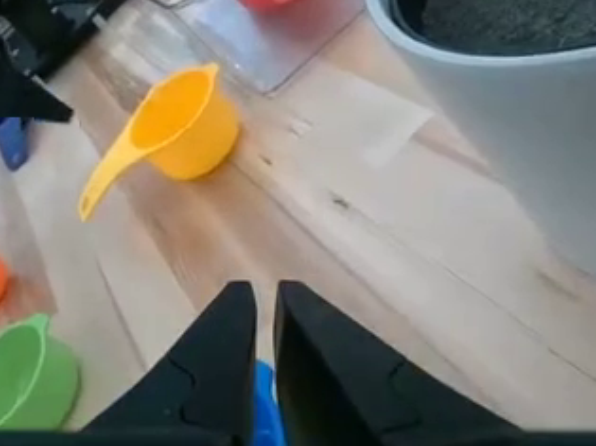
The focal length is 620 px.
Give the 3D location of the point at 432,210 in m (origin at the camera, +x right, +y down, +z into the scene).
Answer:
(0.065, -0.007, 0.320)

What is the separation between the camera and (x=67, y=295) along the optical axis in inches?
17.32

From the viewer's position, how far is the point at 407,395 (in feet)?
0.23

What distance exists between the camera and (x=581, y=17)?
180 mm

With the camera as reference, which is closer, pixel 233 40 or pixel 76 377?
pixel 76 377

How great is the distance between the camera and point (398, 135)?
36.4 centimetres

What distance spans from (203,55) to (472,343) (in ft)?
1.27

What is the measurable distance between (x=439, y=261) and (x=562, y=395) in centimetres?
8.1

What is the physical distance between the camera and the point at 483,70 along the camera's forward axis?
16.1 cm

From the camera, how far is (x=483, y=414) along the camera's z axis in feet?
0.23

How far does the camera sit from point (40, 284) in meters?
0.47

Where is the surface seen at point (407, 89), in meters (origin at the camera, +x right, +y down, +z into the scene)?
(0.065, -0.081, 0.383)

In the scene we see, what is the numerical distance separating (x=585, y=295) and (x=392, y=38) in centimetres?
14.0

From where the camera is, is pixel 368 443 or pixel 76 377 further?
pixel 76 377

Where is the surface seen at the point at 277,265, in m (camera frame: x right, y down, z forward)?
(-0.013, 0.024, 0.351)

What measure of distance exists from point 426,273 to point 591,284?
6.8cm

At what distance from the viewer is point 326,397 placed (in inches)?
3.31

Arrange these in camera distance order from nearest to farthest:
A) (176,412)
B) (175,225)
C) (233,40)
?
(176,412)
(175,225)
(233,40)

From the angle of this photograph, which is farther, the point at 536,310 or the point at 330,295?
the point at 330,295

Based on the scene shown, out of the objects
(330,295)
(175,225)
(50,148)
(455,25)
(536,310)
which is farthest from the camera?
(50,148)

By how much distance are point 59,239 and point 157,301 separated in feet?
0.52

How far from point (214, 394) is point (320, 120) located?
35.2 cm

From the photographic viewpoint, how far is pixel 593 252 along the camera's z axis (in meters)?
0.24
